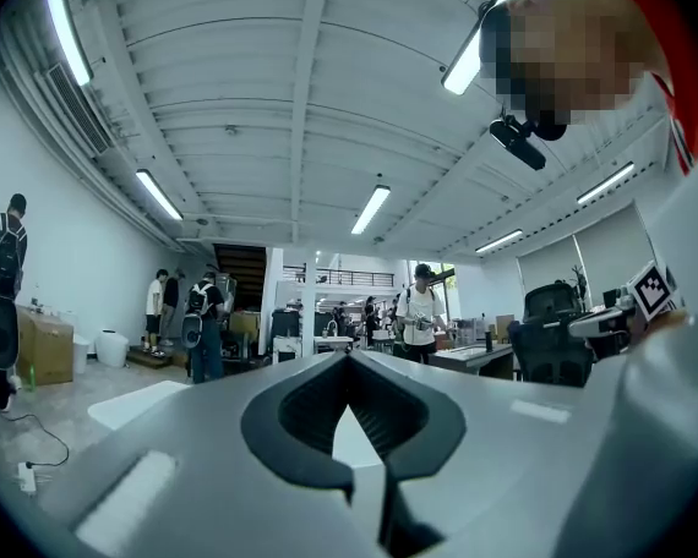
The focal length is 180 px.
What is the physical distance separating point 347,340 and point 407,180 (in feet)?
9.724

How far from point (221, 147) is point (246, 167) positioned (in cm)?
41.9

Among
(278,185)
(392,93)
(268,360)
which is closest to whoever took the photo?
(392,93)

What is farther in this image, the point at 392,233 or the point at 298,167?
the point at 392,233

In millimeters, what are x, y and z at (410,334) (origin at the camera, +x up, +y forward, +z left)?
(-624, 1968, -680)

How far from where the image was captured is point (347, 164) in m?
2.054

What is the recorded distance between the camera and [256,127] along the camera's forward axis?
4.782ft

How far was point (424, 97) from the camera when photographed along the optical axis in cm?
116.4

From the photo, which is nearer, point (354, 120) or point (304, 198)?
point (354, 120)

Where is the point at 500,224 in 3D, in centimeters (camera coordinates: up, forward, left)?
(106.9, 308.8, -312.4)

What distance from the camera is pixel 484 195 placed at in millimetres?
2444

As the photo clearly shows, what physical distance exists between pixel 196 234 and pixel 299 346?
3271 mm

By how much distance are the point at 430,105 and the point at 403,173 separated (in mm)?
959

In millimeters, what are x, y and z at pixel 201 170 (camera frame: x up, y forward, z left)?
(1458, 1892, 2048)

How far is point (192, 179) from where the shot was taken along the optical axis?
2.001 m

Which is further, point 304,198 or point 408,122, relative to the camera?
point 304,198

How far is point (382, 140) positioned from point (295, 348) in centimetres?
326.4

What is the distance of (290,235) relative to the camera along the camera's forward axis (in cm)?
386.6

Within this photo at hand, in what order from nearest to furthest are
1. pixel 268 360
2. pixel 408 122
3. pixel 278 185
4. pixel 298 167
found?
1. pixel 408 122
2. pixel 298 167
3. pixel 278 185
4. pixel 268 360

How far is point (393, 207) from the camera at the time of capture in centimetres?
293.4

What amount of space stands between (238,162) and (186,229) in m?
2.412

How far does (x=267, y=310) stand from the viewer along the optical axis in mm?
3855

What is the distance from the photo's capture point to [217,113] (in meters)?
1.189
